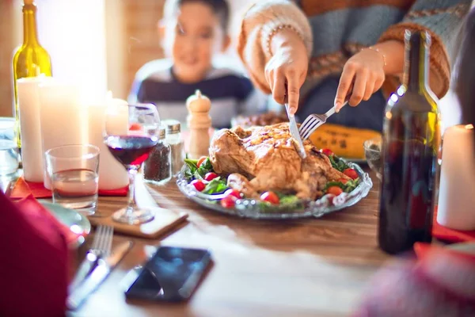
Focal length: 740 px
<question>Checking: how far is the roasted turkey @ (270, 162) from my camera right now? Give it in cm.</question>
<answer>Approximately 128.7 centimeters</answer>
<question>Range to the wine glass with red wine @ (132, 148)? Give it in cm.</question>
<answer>Approximately 120.7 centimeters</answer>
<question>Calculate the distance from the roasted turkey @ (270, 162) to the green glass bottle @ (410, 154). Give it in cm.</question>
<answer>Approximately 27.9 centimeters</answer>
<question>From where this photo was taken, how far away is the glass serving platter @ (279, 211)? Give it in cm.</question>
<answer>Approximately 120.0 centimeters</answer>
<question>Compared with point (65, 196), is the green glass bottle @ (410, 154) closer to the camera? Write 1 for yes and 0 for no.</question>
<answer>1</answer>
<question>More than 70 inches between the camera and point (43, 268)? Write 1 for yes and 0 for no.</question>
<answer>0</answer>
